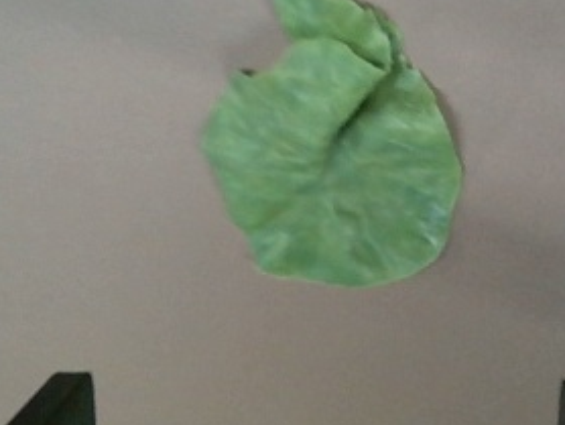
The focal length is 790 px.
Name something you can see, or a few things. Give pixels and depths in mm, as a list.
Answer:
- leaf (330, 143): 318 mm

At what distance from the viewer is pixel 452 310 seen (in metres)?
0.350

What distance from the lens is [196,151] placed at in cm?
34.2

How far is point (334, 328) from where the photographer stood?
1.194 feet

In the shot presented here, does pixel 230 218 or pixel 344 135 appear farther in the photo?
pixel 230 218

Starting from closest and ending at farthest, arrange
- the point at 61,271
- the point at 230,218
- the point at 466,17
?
the point at 466,17 < the point at 230,218 < the point at 61,271

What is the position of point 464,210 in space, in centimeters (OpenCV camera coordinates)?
(7.7, -0.1, 33.0)

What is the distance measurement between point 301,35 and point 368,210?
8.0cm

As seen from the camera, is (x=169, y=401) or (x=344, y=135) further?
(x=169, y=401)

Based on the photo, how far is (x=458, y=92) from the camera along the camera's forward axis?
1.019ft

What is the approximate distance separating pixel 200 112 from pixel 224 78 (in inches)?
0.74

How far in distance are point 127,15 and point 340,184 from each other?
0.365 ft

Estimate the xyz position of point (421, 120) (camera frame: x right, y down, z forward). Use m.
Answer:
(0.055, -0.036, 0.307)

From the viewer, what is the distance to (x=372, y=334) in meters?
0.362

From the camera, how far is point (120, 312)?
0.381m

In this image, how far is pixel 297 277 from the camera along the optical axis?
0.357 m

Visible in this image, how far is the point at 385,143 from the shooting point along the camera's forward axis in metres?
0.317

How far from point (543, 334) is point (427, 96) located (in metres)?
0.123
